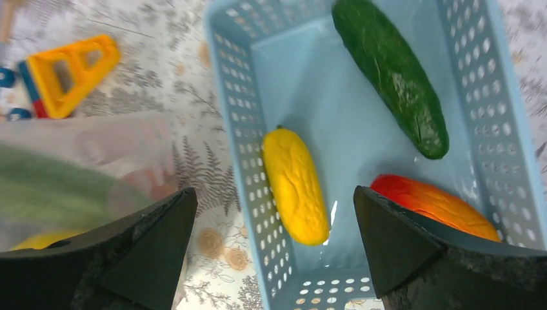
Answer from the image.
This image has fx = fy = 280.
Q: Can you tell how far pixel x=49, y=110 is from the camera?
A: 37.9cm.
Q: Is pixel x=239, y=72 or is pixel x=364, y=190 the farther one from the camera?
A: Pixel x=239, y=72.
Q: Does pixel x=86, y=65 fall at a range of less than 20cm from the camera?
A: No.
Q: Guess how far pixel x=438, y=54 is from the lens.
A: 26.2cm.
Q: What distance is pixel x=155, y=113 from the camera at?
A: 37.0cm.
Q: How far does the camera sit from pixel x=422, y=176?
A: 27.2cm.
